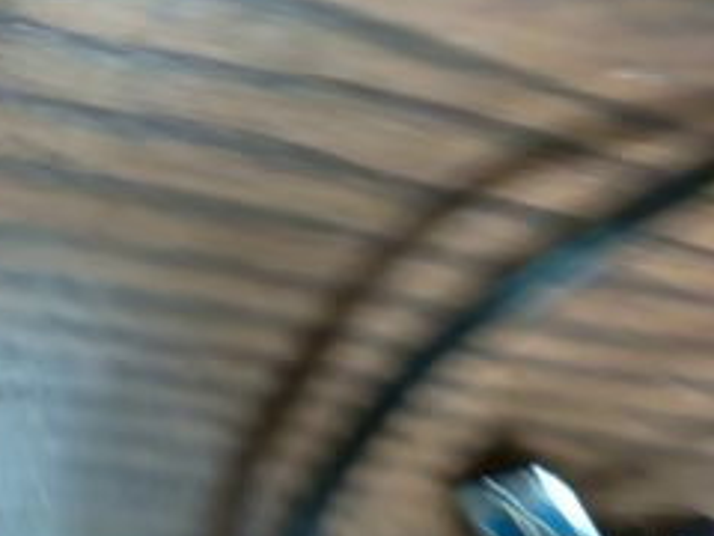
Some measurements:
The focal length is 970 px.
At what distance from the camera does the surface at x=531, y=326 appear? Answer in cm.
around 10.9 cm
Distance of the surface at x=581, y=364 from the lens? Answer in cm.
around 11.5 cm
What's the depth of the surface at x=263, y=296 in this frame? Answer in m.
around 0.093 m
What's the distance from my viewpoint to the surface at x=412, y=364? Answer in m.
around 0.105 m
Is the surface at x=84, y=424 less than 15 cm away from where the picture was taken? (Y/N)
Y
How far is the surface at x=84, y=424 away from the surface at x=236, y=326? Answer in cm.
around 1.8 cm
